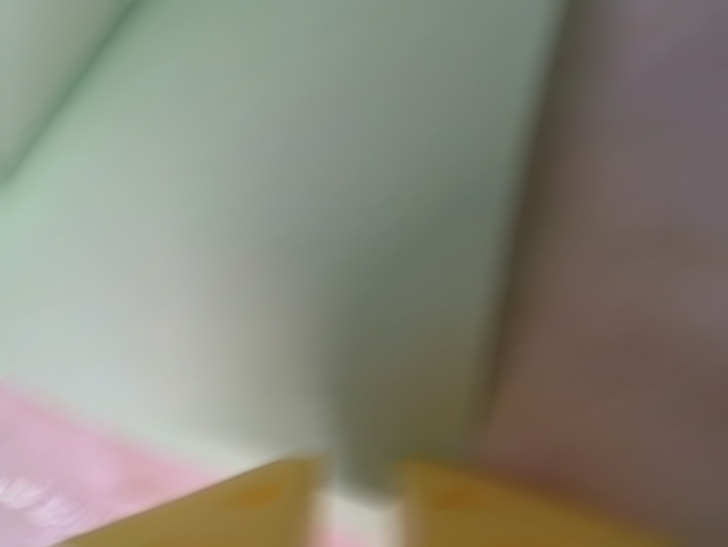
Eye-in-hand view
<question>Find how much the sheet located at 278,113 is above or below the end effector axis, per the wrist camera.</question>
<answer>4.5cm up.</answer>
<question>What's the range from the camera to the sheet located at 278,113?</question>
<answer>8.1cm.</answer>
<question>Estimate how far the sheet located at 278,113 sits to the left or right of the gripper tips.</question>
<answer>0.9cm to the left.</answer>
